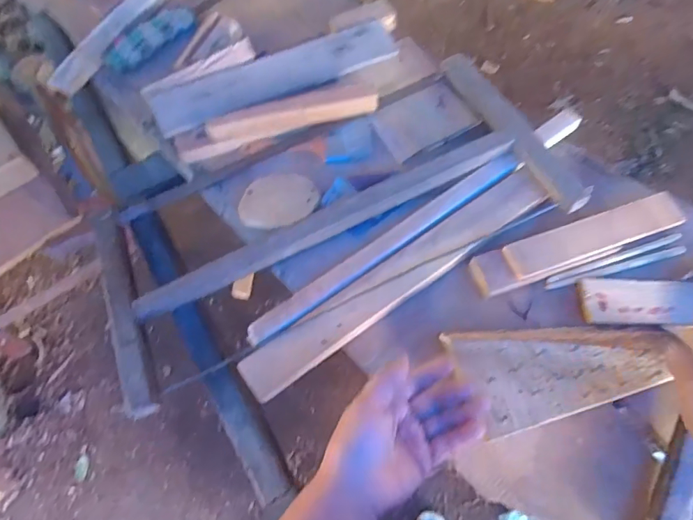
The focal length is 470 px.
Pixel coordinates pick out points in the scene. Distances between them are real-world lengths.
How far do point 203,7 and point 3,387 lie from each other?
3.710 ft

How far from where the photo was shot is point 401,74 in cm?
72.1

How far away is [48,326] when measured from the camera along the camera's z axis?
1.340 metres

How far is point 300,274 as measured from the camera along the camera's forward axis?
0.602 meters

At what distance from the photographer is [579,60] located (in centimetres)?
169.1

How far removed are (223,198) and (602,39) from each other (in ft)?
5.235

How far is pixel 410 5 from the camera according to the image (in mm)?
1847

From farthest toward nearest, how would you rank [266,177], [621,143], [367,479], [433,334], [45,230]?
[621,143] > [45,230] > [266,177] > [433,334] > [367,479]

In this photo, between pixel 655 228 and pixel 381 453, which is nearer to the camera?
pixel 381 453

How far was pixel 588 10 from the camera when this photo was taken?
175.9cm

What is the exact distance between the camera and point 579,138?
61.28 inches

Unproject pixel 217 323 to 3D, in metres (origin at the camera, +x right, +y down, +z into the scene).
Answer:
(-0.368, 0.182, 1.339)

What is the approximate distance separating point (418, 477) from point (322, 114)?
0.512 m

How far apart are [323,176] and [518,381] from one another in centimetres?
35.7

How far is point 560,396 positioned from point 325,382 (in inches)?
12.04

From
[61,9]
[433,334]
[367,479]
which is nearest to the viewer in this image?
[367,479]

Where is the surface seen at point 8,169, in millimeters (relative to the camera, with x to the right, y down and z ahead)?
(-712, -191, 986)

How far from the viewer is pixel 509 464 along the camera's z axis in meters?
0.497

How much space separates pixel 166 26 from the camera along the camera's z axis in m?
0.787

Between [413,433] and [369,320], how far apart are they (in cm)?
18.1

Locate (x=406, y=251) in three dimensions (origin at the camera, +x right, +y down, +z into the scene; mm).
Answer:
(74, -10, 583)

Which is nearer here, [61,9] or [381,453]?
[381,453]

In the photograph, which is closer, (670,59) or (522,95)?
(522,95)
